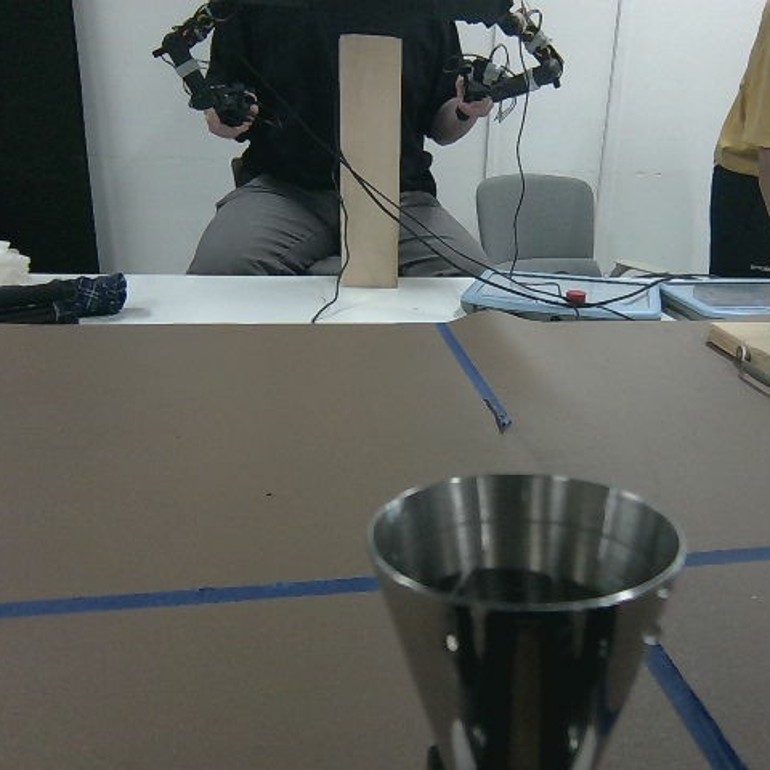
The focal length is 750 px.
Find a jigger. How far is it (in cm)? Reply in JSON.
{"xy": [525, 584], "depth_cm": 14.2}
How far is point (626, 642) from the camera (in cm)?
10.7
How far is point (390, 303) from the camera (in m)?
1.19
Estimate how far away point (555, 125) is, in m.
2.56
